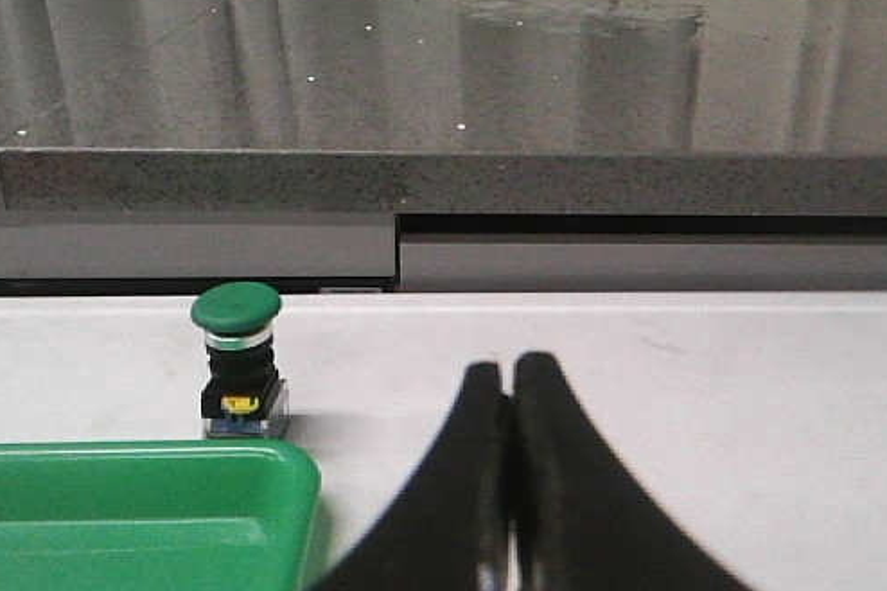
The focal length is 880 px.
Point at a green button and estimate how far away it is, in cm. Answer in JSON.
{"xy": [237, 360], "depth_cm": 39.0}
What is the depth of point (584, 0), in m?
1.013
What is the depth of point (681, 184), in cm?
53.5
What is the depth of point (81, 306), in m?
0.543
